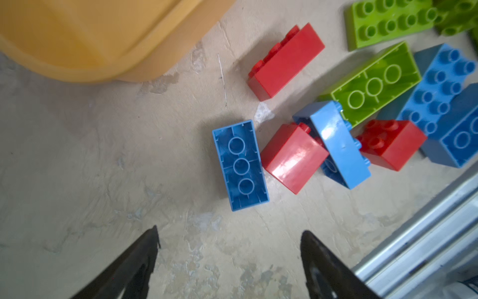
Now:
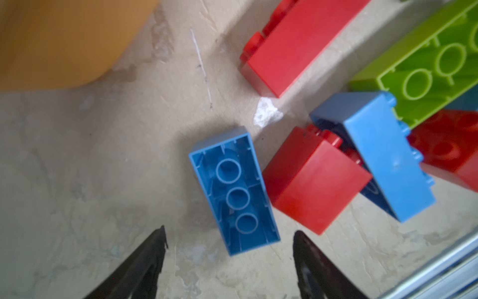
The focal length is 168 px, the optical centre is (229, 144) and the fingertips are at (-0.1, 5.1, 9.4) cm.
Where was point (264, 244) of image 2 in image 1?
[258, 203]
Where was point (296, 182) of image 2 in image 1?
[281, 155]
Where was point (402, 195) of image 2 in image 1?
[350, 169]
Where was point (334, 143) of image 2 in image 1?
[305, 130]
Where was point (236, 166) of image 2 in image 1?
[242, 143]
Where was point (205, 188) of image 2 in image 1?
[220, 156]
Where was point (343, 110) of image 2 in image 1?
[310, 110]
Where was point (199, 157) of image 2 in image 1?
[218, 133]
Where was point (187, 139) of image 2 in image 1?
[206, 126]
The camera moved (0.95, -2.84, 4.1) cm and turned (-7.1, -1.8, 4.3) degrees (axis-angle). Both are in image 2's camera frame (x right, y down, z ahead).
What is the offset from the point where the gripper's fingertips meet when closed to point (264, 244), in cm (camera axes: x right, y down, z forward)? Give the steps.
Match in image 1: (258, 203)
Lens distortion: small
Corrected for the turn = (258, 203) rotated by (7.1, 1.8, -4.3) degrees = (266, 178)
Disparity in y = 178 - 244 = -66 px
Pixels from centre = 178 - 144 = 34 px
Depth = (focal length * move down - pixels from centre * move ahead) / disparity = (168 * (-2.84) - 34 * 4.1) / (-66) = (-477.12 - 139.4) / (-66) = -616.52 / (-66) = 9.3 cm
Right of the camera ≈ 2.0 cm
Down from the camera ≈ 5.2 cm
From the fingertips = (right, down, depth) - fingertips = (2.0, 5.2, 9.3) - (-0.1, 5.1, 9.4) = (2.1, 0.1, -0.1) cm
Between the fingers? maybe
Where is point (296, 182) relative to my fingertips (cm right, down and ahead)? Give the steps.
Match in image 1: (281, 155)
Lens distortion: small
Corrected for the turn = (281, 155) rotated by (7.1, 1.8, -4.3) degrees = (287, 130)
Disparity in y = 130 - 182 = -52 px
Pixels from centre = 130 - 144 = -14 px
Depth = (focal length * move down - pixels from centre * move ahead) / disparity = (168 * (-2.84) - (-14) * 4.1) / (-52) = (-477.12 - (-57.4)) / (-52) = -419.72 / (-52) = 8.1 cm
Right of the camera = (x - centre x) * depth / focal length = (296 - 229) * 8.1 / 168 = 3.2 cm
Down from the camera = (y - centre y) * depth / focal length = (182 - 144) * 8.1 / 168 = 1.8 cm
From the fingertips = (right, down, depth) - fingertips = (3.2, 1.8, 8.1) - (-0.1, 5.1, 9.4) = (3.3, -3.3, -1.3) cm
Between the fingers? no
